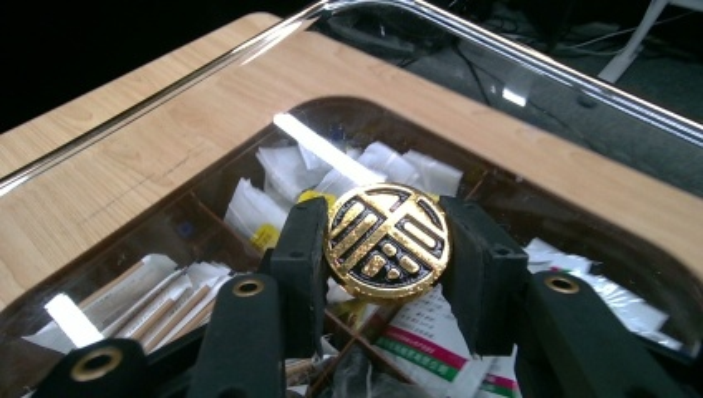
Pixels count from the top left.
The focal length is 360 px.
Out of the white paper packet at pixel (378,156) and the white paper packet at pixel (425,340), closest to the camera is the white paper packet at pixel (425,340).
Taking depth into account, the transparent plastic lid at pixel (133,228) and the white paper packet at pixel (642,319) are 26.4 centimetres apart.
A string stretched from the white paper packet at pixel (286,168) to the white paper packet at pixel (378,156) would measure 6.1 centimetres.
